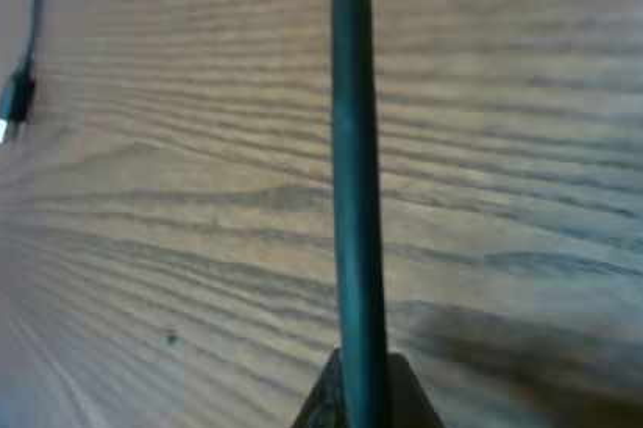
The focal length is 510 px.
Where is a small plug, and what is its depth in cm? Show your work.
Location: (17, 91)
Edge pixels: (1, 143), (28, 62)
Span in pixels = √((28 - 1)² + (143 - 62)²) = 85 px
Actual span ≈ 5.2 cm
Distance = focal length × actual span / span in pixels = 510 × 5.2 / 85 = 31.2 cm
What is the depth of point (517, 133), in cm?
10.0
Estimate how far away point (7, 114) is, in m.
0.290
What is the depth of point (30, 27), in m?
0.292
